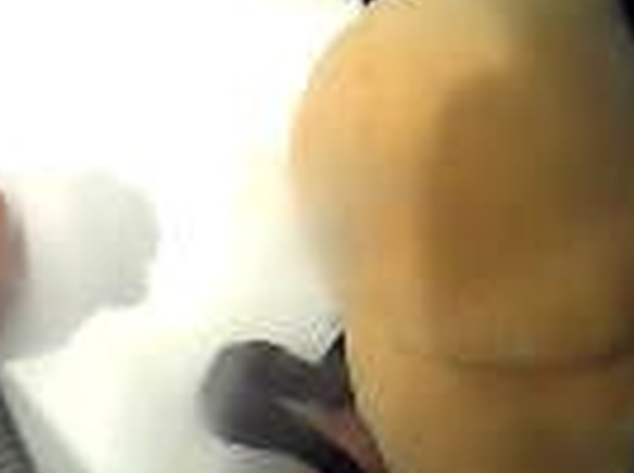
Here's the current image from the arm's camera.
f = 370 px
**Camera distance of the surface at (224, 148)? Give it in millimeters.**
102 millimeters.

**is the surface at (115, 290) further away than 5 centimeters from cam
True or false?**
True.

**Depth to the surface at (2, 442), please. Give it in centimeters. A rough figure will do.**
10 centimeters.

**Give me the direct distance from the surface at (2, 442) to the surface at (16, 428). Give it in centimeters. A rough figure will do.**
1 centimeter.

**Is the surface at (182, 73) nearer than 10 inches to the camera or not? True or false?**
True.

